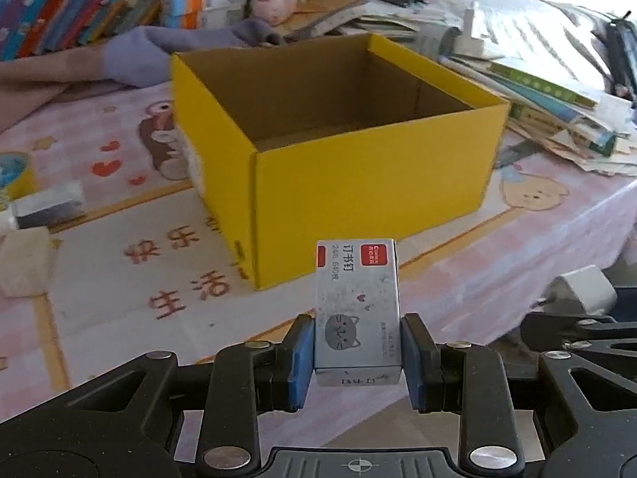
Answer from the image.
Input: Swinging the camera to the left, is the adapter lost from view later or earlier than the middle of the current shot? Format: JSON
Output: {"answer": "earlier"}
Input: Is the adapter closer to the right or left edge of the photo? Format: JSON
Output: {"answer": "right"}
